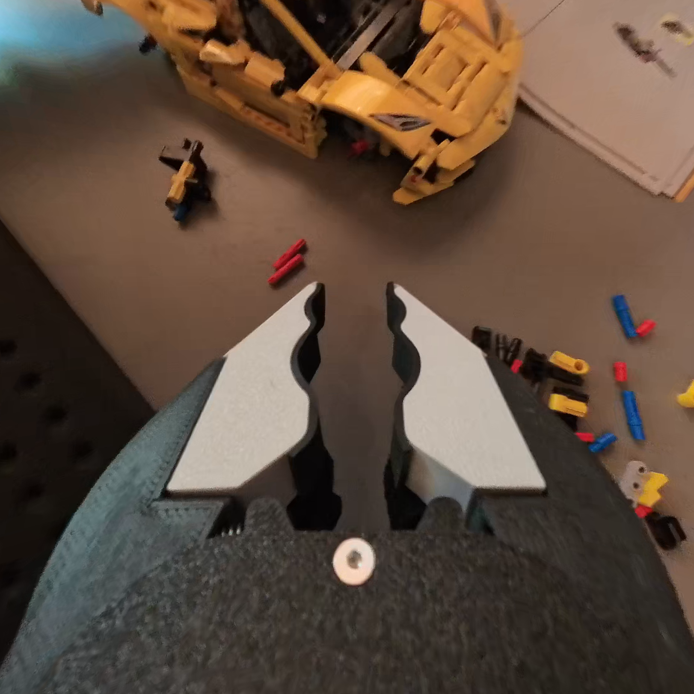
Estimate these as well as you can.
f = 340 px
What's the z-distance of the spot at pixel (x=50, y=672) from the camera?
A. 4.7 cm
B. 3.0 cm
A

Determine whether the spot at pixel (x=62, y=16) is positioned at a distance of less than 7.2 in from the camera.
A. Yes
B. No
B

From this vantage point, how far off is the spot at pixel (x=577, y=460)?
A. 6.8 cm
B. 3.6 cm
A

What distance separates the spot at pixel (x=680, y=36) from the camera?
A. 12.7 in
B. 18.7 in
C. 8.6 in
C

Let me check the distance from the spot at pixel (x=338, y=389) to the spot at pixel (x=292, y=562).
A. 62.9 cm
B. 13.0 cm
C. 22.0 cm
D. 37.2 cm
B

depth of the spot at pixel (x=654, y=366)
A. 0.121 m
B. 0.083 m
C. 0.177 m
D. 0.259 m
C

